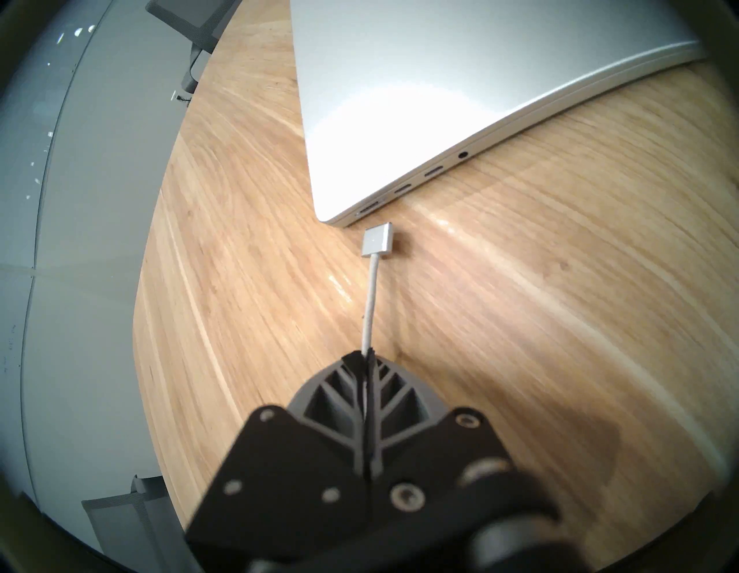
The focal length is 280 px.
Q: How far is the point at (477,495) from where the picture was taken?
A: 4.7 cm
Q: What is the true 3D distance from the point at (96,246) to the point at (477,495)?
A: 275.5 cm
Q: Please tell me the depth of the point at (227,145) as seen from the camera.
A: 26.3 cm
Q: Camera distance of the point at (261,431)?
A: 6.4 cm
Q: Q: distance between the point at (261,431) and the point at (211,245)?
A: 24.3 cm
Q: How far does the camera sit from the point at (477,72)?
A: 9.3 cm
